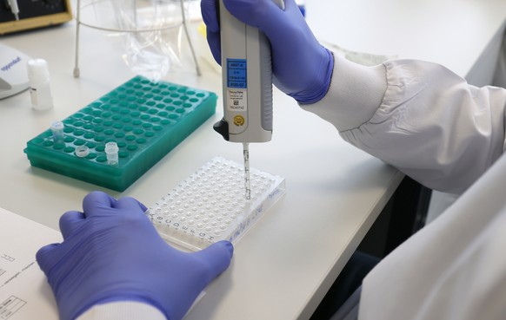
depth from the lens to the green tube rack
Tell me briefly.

Roughly 39.6 inches.

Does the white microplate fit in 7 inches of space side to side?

yes

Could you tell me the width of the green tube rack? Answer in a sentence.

I'd say 4.1 inches.

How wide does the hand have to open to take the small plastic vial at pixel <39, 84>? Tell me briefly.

1.0 inches, roughly.

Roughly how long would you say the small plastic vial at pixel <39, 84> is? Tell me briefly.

Maybe 2.6 inches.

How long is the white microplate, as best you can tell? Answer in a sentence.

It's 5.8 inches long.

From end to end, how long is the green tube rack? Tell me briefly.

Somewhere around 9.2 inches.

